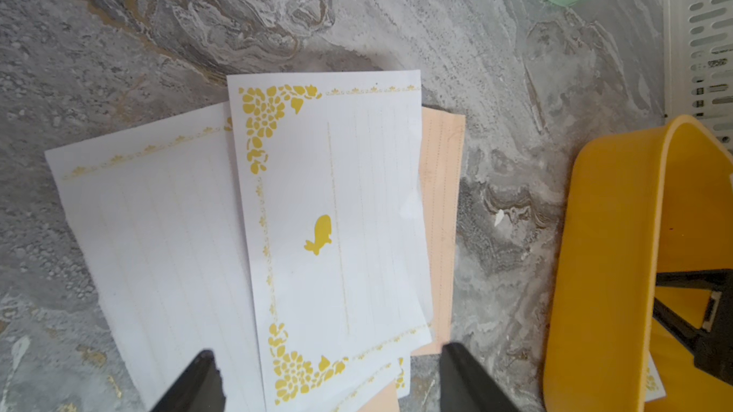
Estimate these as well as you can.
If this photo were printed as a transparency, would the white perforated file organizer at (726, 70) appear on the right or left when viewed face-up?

right

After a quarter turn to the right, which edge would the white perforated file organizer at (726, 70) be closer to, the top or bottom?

bottom

